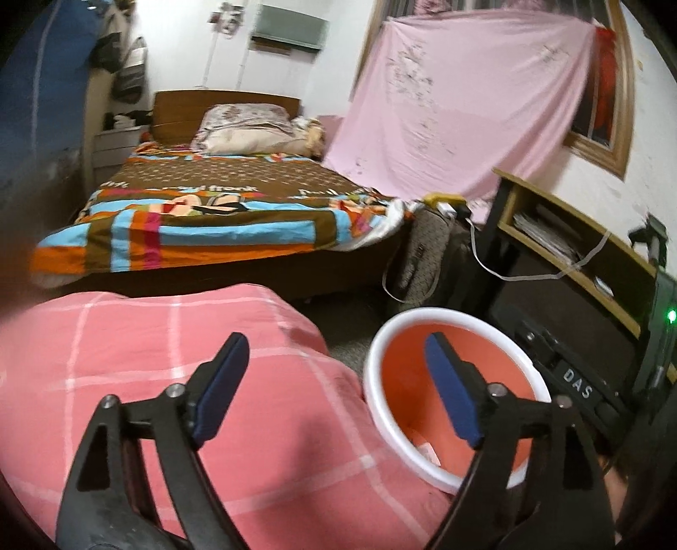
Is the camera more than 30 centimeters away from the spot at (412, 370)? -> yes
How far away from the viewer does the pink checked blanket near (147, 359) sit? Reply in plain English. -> Roughly 15.2 centimeters.
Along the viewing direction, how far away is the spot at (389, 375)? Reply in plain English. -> The spot at (389, 375) sits about 33.8 centimeters away.
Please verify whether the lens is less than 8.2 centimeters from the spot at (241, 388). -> no
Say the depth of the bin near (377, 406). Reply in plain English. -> Around 20.7 centimeters.
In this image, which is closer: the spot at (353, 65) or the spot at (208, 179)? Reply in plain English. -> The spot at (208, 179) sits closer.
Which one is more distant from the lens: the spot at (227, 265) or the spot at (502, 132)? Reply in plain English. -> The spot at (502, 132), I'd say.
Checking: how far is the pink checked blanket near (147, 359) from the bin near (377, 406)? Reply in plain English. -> It comes to 19.5 centimeters.
